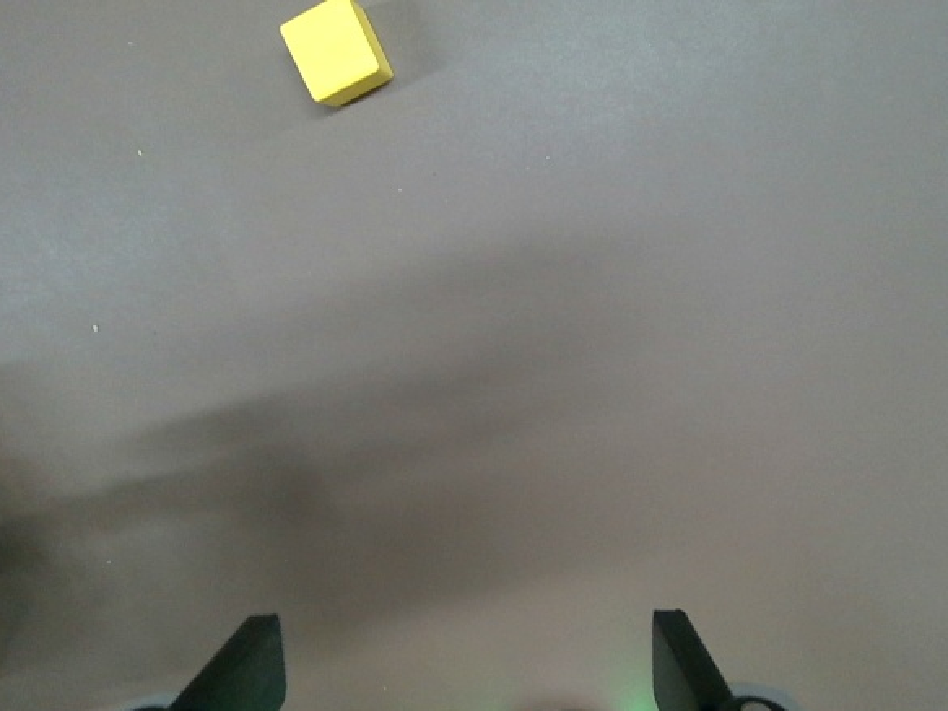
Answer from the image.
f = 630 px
How much more must the gripper move forward for its fingers to be level with the block? Answer: 275 mm
The gripper needs to line up with the block; what side-to-side move does that take? Answer: left: 101 mm
wrist view, how much up or down to line the jaws with the block? Answer: up: 257 mm
